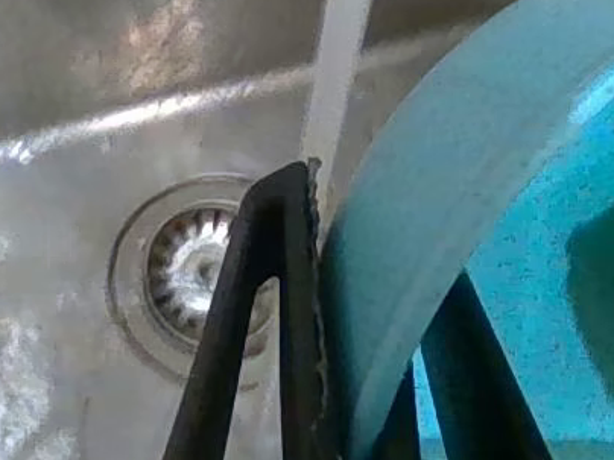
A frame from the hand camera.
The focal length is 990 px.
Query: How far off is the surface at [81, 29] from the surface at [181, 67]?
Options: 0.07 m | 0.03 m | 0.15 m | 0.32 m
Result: 0.07 m
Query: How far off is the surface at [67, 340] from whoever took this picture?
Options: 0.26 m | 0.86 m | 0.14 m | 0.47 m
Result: 0.47 m
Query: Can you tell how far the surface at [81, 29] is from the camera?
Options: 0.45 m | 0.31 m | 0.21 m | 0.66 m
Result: 0.45 m
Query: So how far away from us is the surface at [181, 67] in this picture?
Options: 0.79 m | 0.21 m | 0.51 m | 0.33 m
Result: 0.51 m
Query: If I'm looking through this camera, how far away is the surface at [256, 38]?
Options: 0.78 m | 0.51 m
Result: 0.51 m
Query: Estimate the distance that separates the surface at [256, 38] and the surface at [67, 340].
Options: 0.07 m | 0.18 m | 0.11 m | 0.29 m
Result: 0.18 m
